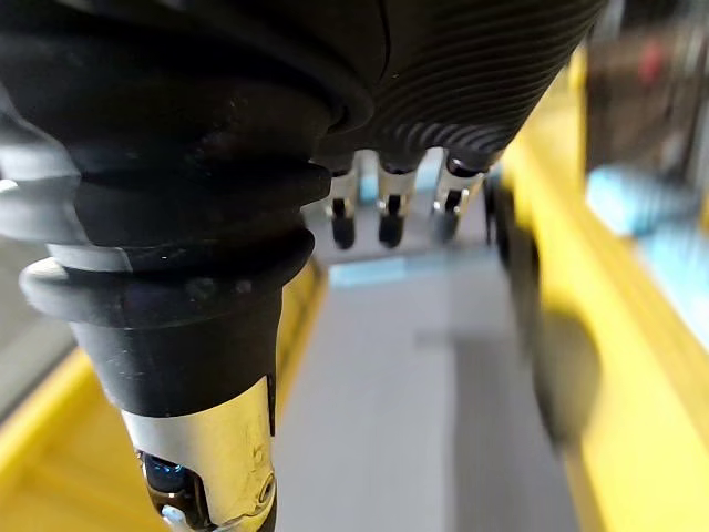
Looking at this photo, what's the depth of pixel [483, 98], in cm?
7.6
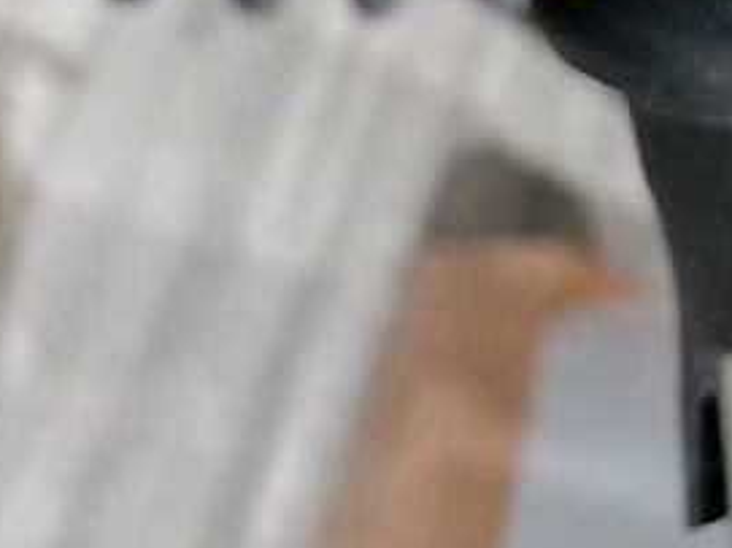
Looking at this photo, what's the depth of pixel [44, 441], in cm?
55.8
